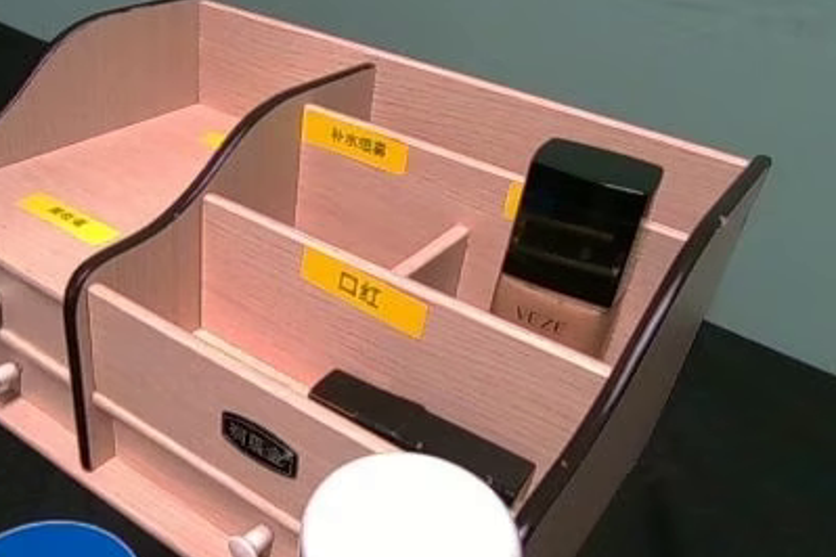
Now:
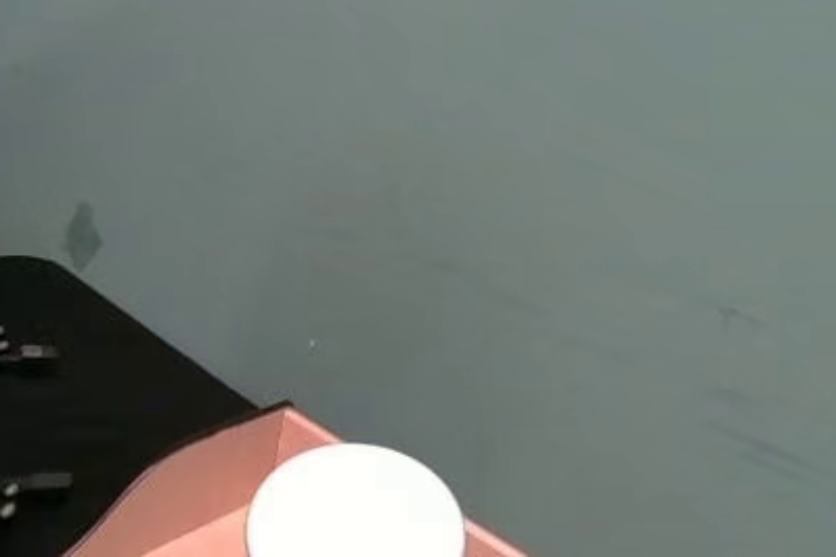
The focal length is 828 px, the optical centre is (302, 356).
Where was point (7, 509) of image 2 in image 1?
out of view
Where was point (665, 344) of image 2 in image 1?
out of view
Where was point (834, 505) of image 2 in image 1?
[749, 27]
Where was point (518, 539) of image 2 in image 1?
hidden
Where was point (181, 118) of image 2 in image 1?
out of view
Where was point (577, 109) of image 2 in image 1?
out of view
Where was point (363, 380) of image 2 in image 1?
hidden
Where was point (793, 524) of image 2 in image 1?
[711, 60]
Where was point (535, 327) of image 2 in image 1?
out of view
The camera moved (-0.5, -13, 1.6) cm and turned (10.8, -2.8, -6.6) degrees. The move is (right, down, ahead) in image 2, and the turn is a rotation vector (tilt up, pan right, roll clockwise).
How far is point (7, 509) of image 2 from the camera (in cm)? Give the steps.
Match in image 1: out of view, so can't triangulate
Estimated depth ≈ 35.8 cm
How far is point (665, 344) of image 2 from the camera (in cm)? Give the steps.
Match in image 1: out of view, so can't triangulate
Estimated depth ≈ 43.9 cm
